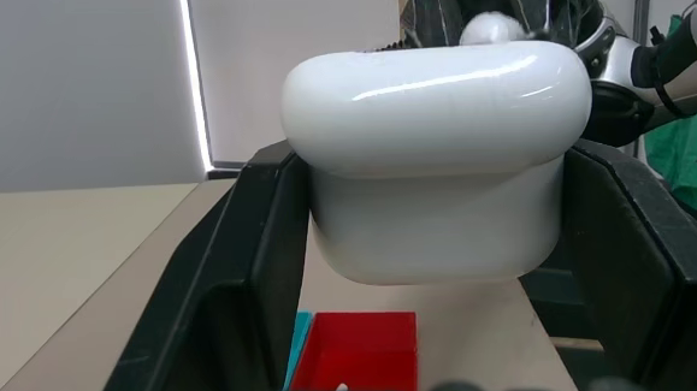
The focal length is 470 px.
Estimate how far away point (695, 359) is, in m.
0.062
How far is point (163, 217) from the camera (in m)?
0.607
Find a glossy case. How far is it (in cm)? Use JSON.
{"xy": [436, 154], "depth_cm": 7.8}
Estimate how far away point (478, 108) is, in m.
0.075
